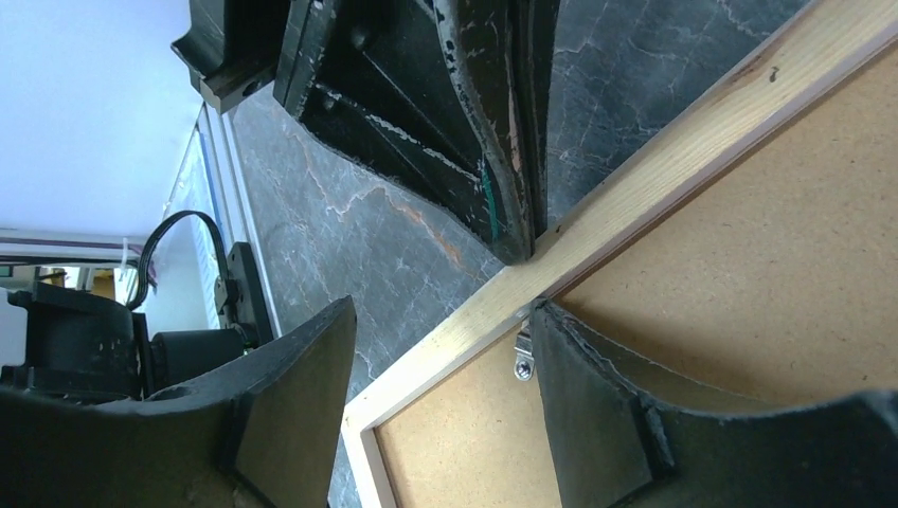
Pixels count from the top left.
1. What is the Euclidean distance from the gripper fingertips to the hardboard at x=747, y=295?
8.5 centimetres
